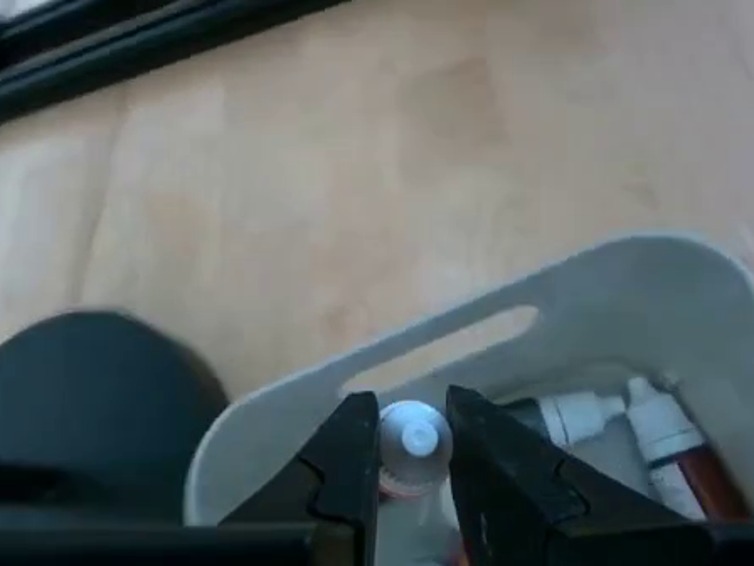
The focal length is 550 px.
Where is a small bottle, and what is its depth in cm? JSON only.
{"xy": [694, 485], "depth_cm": 15.3}
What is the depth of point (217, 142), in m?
0.287
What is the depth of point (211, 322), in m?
0.248
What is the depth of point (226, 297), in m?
0.250
